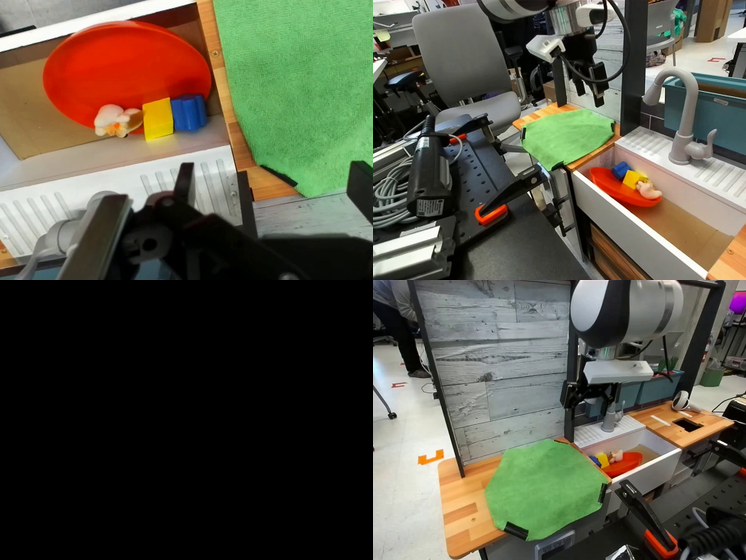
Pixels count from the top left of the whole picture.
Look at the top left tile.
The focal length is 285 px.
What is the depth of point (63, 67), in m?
0.311
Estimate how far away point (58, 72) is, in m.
0.312
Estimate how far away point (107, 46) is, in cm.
30.6
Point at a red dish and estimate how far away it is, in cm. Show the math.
Position in the image: (128, 66)
Endpoints: (45, 89), (196, 50)
Apparent span = sqrt((196 - 45)^2 + (89 - 50)^2) = 156 px
Actual span: about 17.1 cm
Distance from the camera = focal length * actual span / apparent span = 285 * 17.1 / 156 = 31.2 cm
